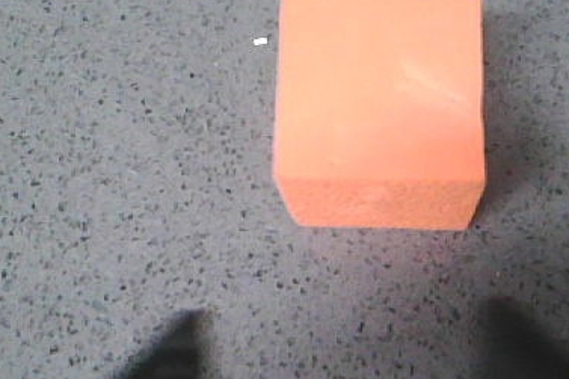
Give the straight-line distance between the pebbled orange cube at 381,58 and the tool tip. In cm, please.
~11.6 cm
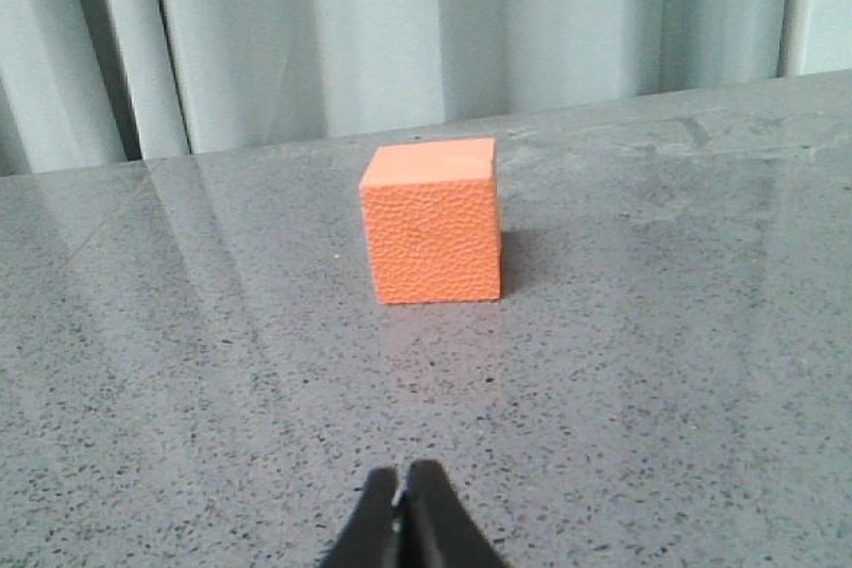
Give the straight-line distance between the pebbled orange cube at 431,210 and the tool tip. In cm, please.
~21.4 cm
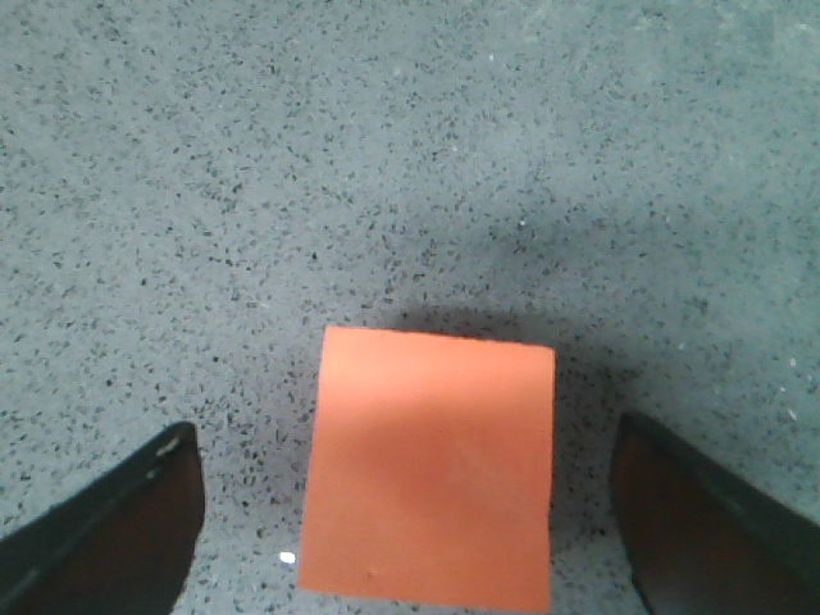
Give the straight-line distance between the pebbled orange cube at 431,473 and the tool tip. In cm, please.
~3.9 cm
